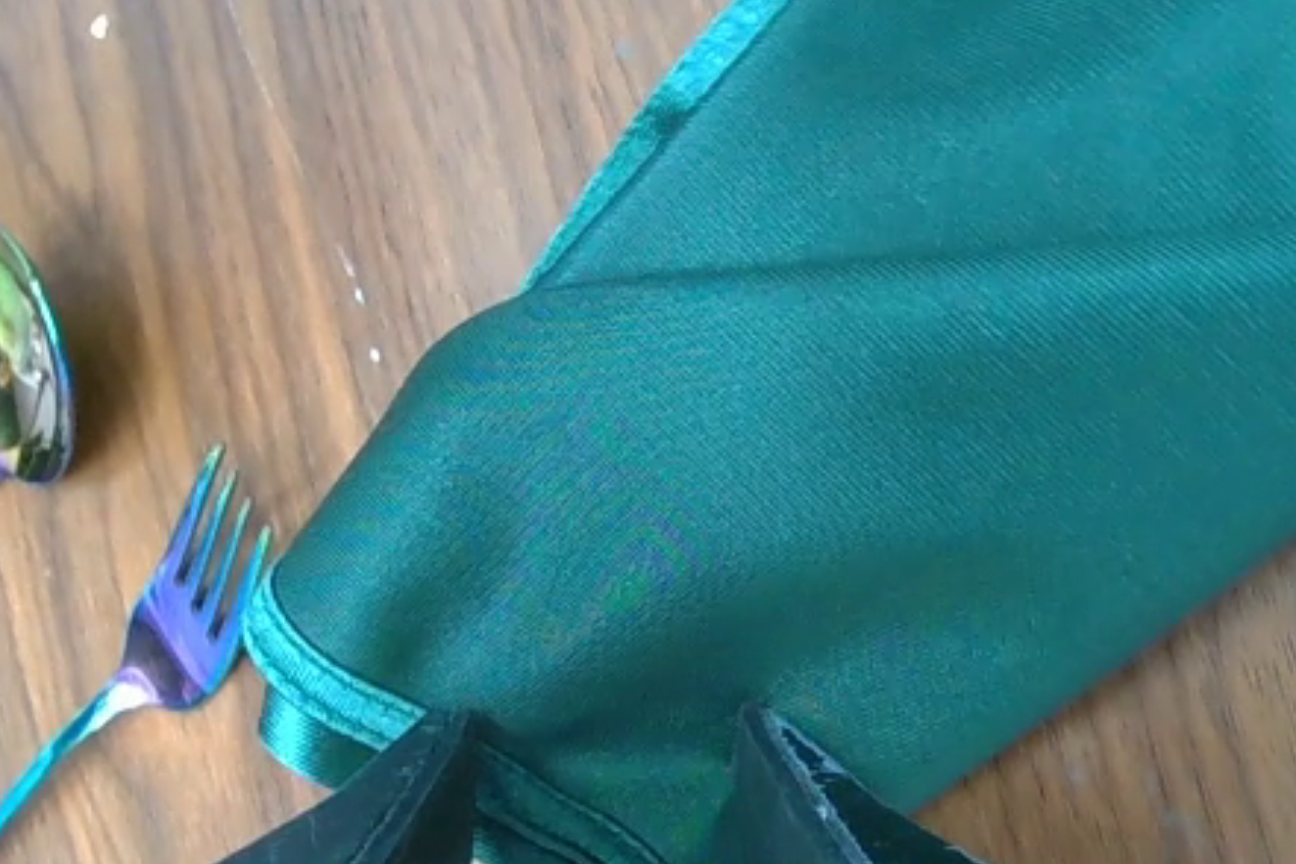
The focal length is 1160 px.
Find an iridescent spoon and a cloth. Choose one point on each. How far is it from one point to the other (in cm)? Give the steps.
Iridescent spoon: at (19, 348), depth: about 19.9 cm
Cloth: at (1077, 216), depth: about 11.9 cm
Offset across the image: about 15.1 cm
Depth offset = 19.9 - 11.9 = 8.0 cm
Straight-line distance = sqrt(offset across the image^2 + depth offset^2) = sqrt(15.1^2 + 8.0^2) = 17.1 cm
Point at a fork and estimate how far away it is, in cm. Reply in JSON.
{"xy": [183, 633], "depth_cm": 20.1}
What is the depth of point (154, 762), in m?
0.22
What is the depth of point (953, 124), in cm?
12.3
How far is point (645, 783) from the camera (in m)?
0.14
